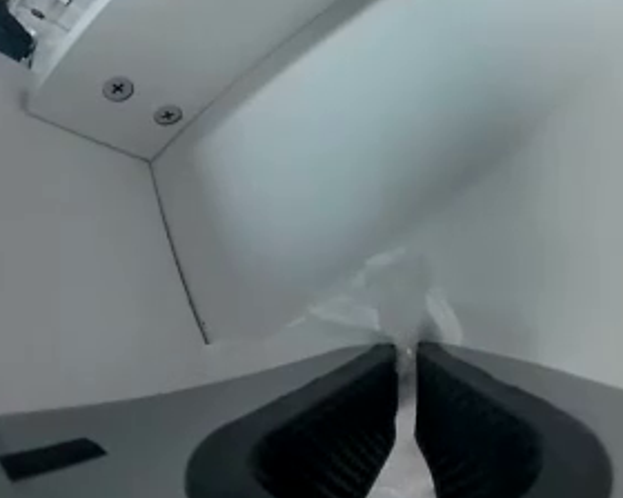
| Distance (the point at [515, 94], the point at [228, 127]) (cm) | 14.5 |
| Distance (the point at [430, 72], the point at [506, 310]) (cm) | 10.8 |
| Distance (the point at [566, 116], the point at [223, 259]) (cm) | 17.3 |
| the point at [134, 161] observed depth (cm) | 19.7 |
